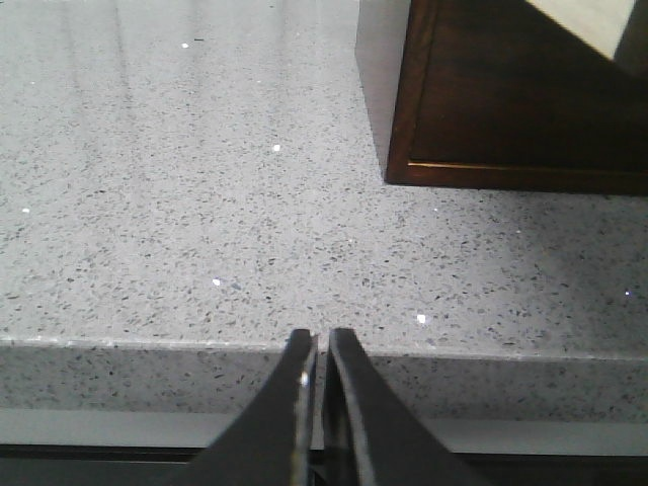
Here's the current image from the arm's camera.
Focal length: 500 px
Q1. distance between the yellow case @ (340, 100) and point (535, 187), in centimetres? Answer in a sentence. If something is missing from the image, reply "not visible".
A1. not visible

Q2. Distance of the wooden case @ (506, 102) relative to point (583, 417), in centimetres? Answer in a sentence. If something is missing from the image, reply "not visible".
A2. A string stretched from point (583, 417) to the wooden case @ (506, 102) would measure 15.0 centimetres.

